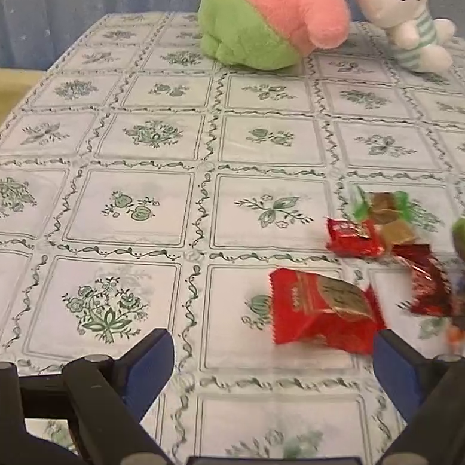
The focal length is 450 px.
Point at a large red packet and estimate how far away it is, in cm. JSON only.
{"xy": [322, 307], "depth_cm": 21.0}
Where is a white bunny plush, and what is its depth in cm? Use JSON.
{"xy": [397, 4], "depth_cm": 43.0}
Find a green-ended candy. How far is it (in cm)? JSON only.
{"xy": [383, 206], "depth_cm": 30.2}
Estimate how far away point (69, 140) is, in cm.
34.5
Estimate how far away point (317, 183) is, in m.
0.330
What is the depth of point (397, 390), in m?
0.110
